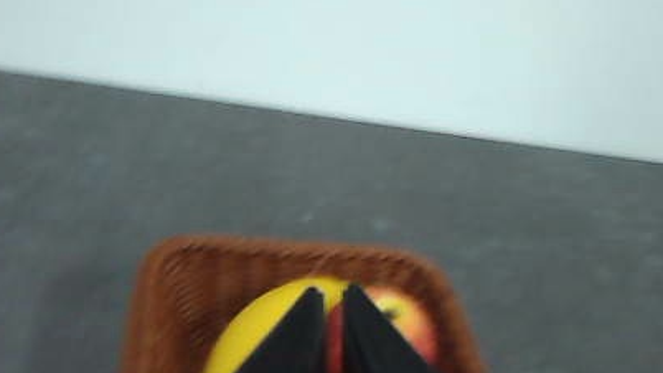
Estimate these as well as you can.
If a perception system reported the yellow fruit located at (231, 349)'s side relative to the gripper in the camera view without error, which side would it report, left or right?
left

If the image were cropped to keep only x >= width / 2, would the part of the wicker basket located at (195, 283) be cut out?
yes

